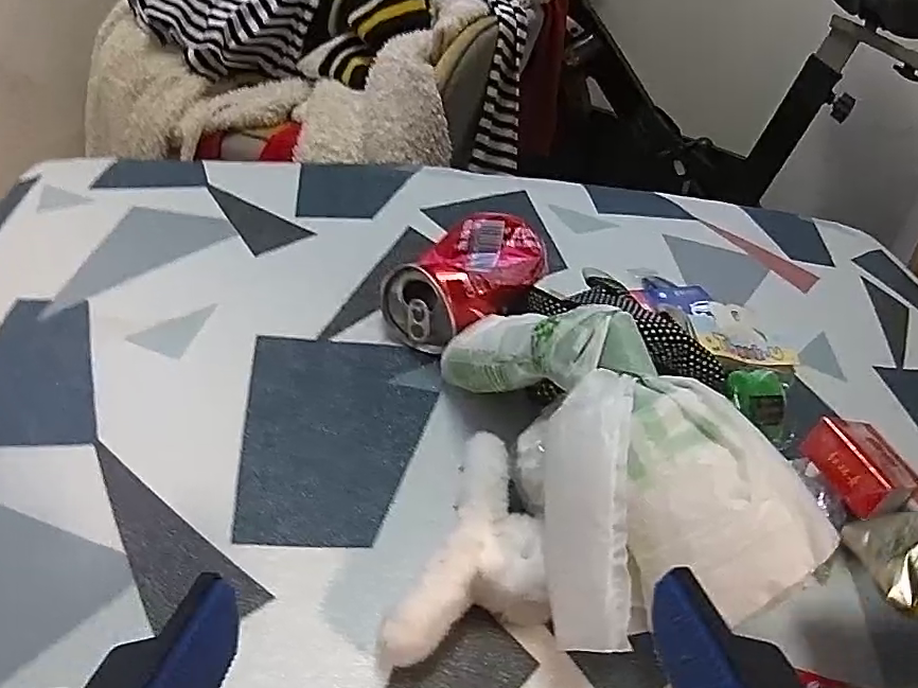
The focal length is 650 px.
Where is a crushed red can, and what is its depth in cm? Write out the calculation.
Position in the image: (489, 254)
Edges: (397, 330), (532, 229)
Size in the image = √((532 - 397)² + (330 - 229)²) = 169 px
Actual size ≈ 10.5 cm
Distance = focal length × actual size / size in the image = 650 × 10.5 / 169 = 40.4 cm
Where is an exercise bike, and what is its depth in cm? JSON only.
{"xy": [624, 145], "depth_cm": 105.9}
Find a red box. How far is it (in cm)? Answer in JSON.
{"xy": [854, 460], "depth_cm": 28.3}
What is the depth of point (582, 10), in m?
1.02
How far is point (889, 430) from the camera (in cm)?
37.8
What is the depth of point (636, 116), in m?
1.01
